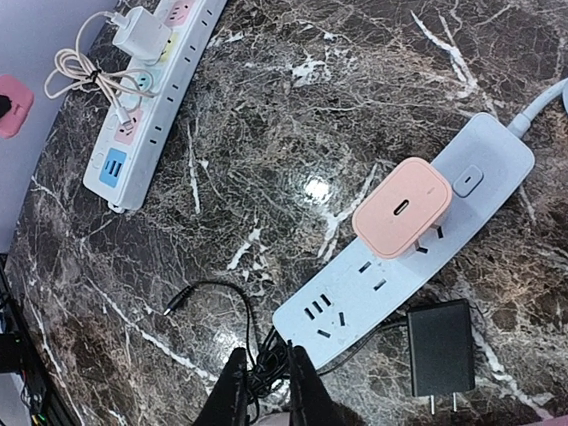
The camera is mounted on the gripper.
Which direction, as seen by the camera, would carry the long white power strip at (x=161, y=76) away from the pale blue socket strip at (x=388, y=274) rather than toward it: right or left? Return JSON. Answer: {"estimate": "left"}
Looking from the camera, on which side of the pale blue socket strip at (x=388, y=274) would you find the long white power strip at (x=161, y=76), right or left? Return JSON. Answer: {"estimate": "left"}
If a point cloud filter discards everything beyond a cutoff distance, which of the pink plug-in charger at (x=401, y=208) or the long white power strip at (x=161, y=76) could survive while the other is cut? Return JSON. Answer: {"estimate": "the pink plug-in charger"}
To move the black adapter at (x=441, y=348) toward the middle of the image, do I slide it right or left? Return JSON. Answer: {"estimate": "left"}
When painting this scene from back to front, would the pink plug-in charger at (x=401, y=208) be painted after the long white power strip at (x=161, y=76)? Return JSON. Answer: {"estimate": "yes"}
